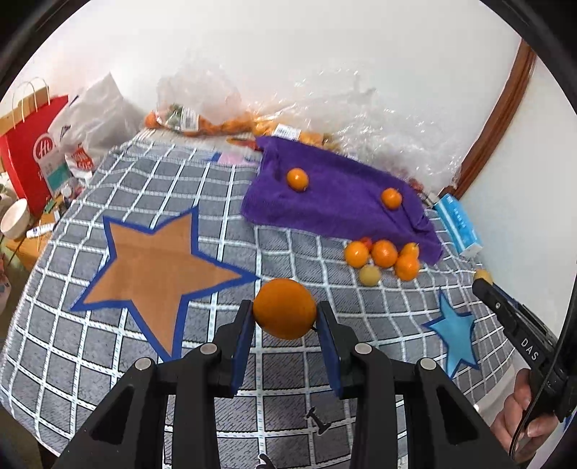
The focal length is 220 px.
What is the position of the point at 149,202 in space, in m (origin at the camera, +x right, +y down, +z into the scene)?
(-0.175, -0.062, 0.245)

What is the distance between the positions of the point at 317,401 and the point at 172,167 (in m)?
0.361

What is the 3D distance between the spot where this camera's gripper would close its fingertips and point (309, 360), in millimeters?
87

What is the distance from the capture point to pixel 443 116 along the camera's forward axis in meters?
0.449

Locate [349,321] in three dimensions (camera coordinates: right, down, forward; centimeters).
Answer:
(7.0, 7.7, 22.6)

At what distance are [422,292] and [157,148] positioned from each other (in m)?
0.500

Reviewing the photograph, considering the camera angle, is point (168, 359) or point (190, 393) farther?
point (168, 359)

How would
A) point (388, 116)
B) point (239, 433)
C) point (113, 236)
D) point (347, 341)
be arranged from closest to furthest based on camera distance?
point (347, 341), point (239, 433), point (113, 236), point (388, 116)

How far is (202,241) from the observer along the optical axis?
0.762ft

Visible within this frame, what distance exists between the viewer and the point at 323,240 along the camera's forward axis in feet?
0.969

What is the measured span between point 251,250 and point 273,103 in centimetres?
35.6

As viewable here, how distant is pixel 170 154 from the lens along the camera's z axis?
311 mm

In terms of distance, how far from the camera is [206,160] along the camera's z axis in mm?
332

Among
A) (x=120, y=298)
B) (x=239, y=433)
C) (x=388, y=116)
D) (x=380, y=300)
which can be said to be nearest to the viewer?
(x=239, y=433)

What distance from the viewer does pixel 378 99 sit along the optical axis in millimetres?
439

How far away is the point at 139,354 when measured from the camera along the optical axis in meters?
0.143

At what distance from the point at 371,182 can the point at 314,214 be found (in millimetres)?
251

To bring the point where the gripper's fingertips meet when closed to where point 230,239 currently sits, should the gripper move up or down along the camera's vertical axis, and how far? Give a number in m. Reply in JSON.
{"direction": "up", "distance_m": 0.047}

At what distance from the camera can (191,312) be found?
18.2cm

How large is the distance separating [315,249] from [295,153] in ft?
0.706

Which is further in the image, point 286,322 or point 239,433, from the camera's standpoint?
point 239,433

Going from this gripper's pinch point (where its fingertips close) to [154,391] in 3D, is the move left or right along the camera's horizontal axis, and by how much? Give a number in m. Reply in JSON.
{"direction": "left", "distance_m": 0.043}

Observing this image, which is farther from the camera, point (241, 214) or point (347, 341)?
point (241, 214)

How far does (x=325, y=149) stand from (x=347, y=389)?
0.431 m

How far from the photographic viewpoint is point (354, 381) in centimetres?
6.2

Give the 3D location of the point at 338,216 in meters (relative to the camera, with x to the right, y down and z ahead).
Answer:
(0.069, -0.044, 0.282)

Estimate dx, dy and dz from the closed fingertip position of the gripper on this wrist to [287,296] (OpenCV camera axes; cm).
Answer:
(0.2, -1.3, -2.8)
